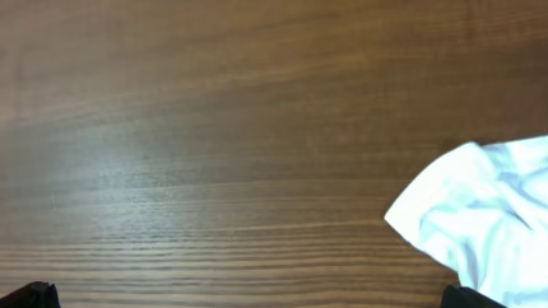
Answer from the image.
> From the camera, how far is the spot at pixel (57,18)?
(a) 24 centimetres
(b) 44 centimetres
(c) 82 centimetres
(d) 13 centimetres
b
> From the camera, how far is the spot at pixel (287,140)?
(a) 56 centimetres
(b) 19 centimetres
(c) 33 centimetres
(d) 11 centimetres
c
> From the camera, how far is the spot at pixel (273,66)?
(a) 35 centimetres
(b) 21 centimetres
a
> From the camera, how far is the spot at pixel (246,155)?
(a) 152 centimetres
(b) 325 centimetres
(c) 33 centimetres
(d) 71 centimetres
c
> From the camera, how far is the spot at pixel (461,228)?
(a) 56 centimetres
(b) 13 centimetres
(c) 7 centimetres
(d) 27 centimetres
d
